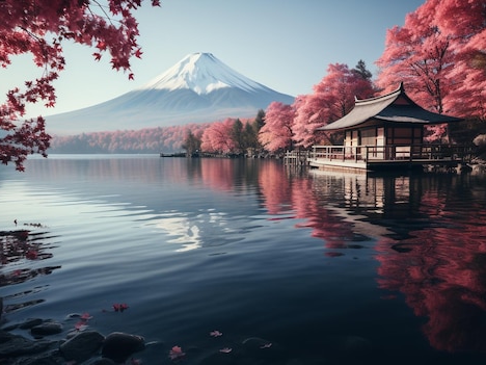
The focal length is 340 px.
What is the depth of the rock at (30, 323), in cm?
387.3
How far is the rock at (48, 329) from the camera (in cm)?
369.9
